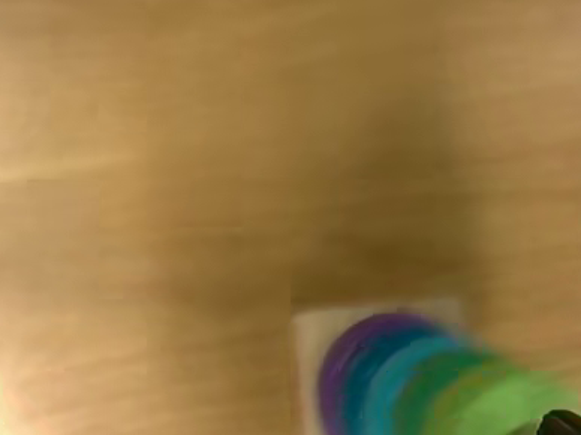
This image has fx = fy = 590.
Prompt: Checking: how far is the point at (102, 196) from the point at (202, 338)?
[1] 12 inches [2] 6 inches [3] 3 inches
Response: 3

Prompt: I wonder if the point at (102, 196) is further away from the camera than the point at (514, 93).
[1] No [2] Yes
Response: 1

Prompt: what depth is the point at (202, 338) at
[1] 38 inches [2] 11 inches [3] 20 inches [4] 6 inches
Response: 2

